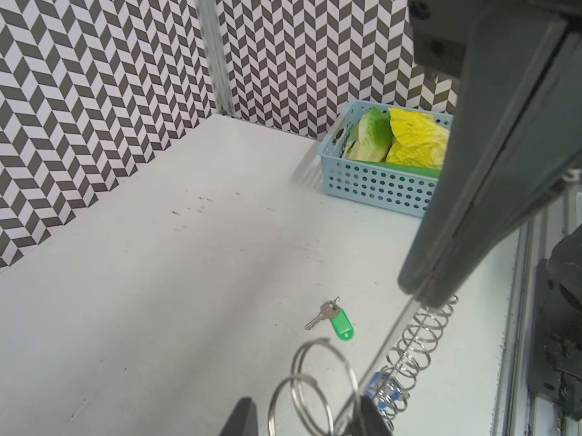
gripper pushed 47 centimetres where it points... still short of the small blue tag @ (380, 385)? Nope.
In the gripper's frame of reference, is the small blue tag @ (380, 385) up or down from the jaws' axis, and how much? Down by 260 millimetres.
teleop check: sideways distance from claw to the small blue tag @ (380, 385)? Right by 102 millimetres.
